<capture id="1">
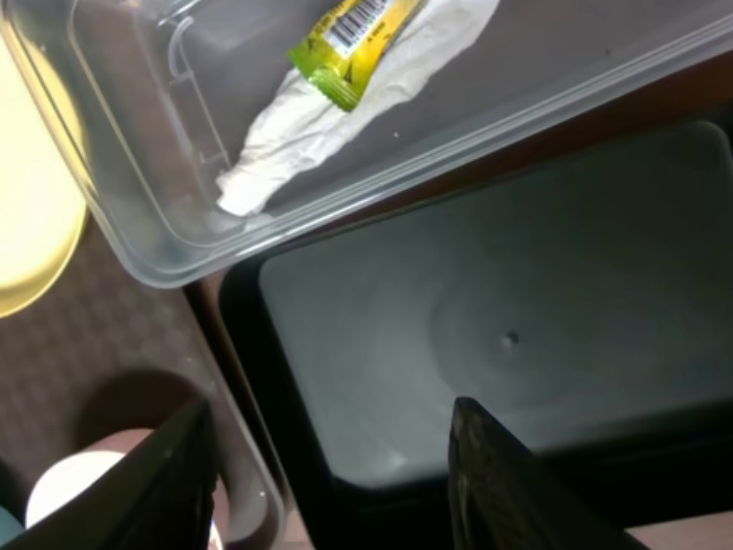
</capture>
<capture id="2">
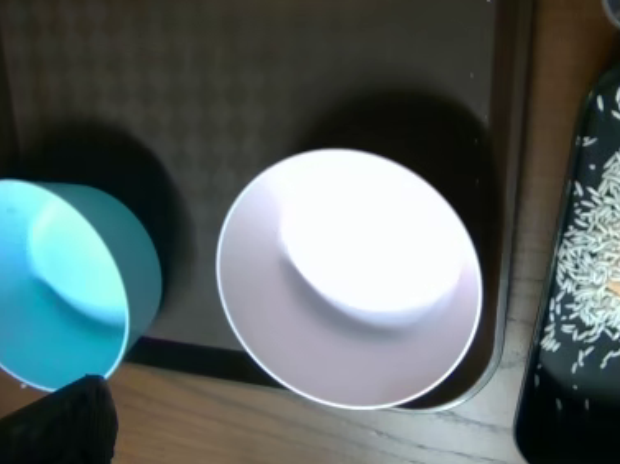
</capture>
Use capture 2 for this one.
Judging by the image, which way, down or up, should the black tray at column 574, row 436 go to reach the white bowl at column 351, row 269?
up
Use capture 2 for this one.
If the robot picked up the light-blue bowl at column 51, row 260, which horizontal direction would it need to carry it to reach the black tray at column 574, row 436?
right
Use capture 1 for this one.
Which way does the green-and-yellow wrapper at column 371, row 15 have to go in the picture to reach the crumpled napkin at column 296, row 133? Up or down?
down
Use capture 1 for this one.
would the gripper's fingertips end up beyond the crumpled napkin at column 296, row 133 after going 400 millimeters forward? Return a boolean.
true
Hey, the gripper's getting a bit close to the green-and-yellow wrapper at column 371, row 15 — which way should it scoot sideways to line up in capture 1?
right
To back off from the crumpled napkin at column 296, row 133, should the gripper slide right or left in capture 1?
right
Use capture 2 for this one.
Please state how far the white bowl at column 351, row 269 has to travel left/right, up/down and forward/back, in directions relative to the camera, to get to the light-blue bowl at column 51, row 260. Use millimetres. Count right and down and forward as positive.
[-188, -1, +56]
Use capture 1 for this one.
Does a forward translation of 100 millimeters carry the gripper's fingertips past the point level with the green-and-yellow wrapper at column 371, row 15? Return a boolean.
false
